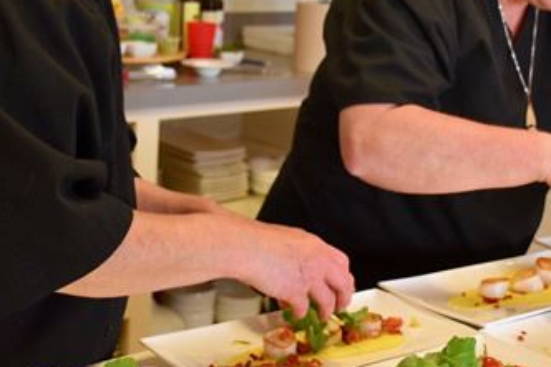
The distance separating the white rectangular plate at (488, 314) and the woman wearing glasses at (482, 70) is roughly forty-one centimetres.
The z-distance from the camera to the woman wearing glasses is two hundred fifty-three centimetres.
